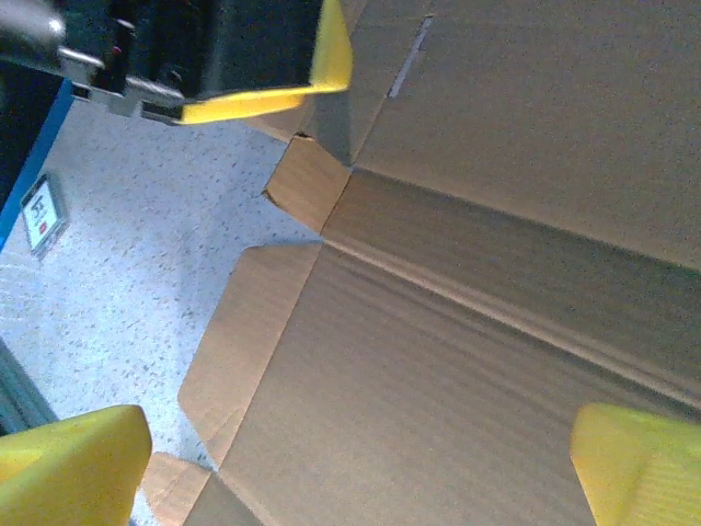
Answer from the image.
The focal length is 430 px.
The estimated depth of pixel (480,33) from the camera is 10 inches.
The image puts pixel (498,466) at a depth of 8 inches.
The Euclidean distance from pixel (351,437) to pixel (480,33) measures 10 inches.
